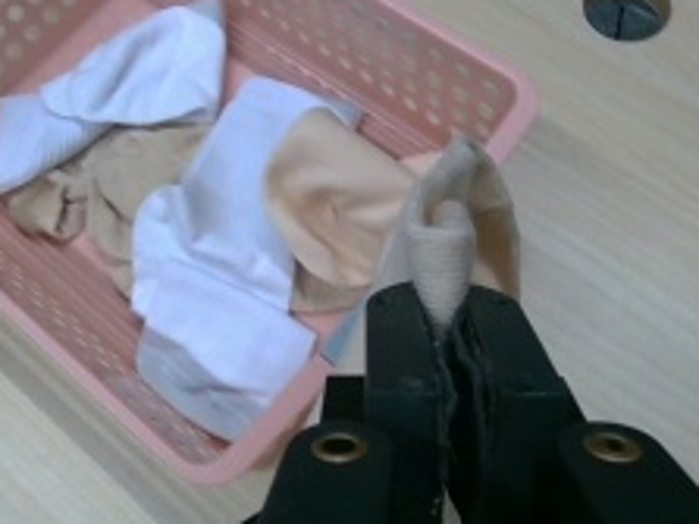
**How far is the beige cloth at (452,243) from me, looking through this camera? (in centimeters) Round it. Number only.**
11

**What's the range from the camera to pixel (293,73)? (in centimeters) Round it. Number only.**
40

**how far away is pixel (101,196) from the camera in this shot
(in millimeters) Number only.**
362

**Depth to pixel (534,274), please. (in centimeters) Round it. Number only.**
34

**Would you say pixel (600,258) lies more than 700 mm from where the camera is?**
no

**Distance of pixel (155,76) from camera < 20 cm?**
no

